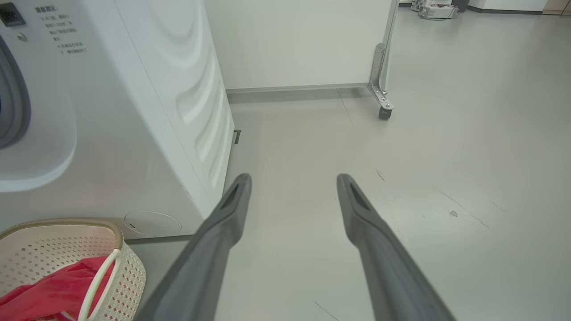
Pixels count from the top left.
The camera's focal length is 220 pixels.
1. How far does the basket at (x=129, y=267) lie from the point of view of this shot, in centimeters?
37 cm
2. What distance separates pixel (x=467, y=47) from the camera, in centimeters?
138 cm
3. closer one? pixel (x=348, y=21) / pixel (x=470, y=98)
pixel (x=348, y=21)
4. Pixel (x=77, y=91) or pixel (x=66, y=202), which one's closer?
pixel (x=77, y=91)
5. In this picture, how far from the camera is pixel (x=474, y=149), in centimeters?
66 cm
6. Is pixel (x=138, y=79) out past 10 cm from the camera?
yep
